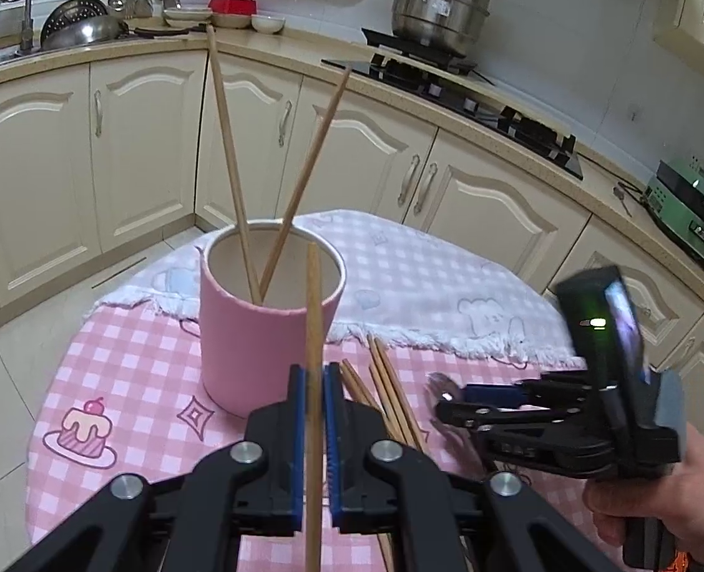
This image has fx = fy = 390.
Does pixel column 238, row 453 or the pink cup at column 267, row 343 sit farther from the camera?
The pink cup at column 267, row 343.
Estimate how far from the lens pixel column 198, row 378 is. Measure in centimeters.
25.5 cm.
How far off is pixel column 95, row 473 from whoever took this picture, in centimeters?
17.6 cm.
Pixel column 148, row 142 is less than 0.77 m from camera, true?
No.
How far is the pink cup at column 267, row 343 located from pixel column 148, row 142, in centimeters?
116.7 cm.
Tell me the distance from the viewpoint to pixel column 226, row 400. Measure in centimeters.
23.5 cm.
